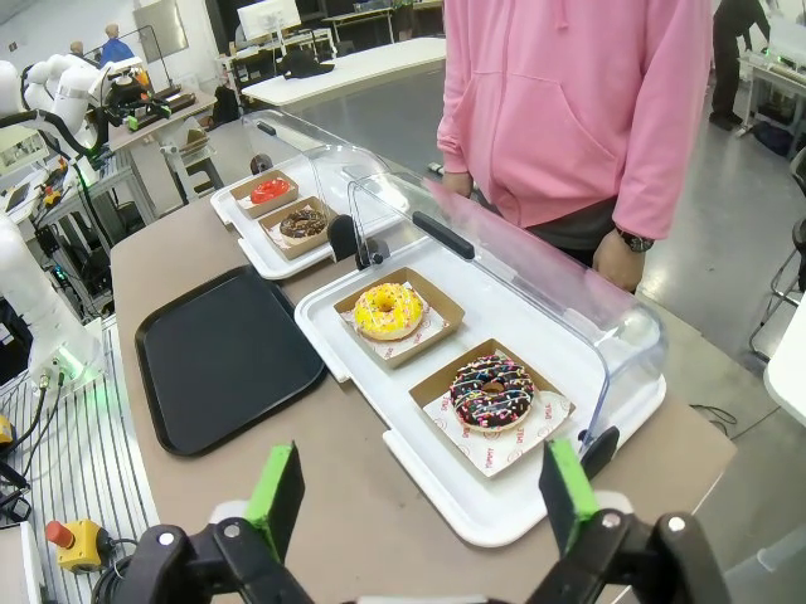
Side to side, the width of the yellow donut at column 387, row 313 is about 9.3 centimeters.
